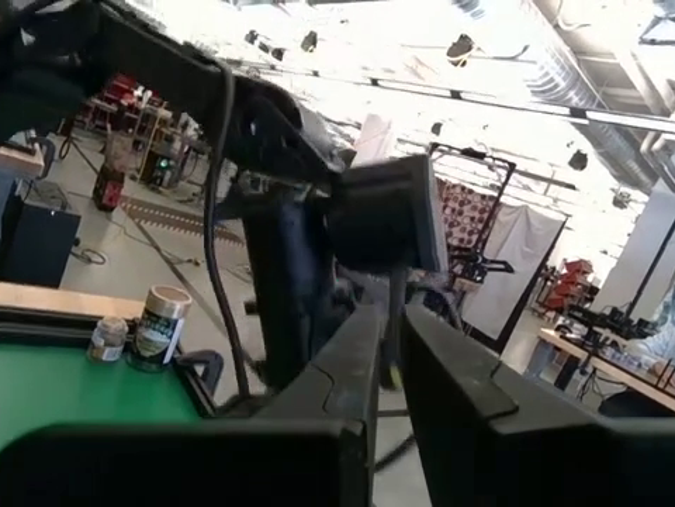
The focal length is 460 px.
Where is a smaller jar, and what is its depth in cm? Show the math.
Pixel: (108, 335)
Edges: (101, 361), (116, 317)
Size in pixels = sqrt((116 - 101)^2 + (361 - 317)^2) = 46 px
True size ≈ 6.0 cm
Depth = focal length * true size / size in pixels = 460 * 6.0 / 46 = 60.0 cm
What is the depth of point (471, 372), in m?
0.07
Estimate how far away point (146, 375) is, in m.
0.63
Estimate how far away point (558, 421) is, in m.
0.06
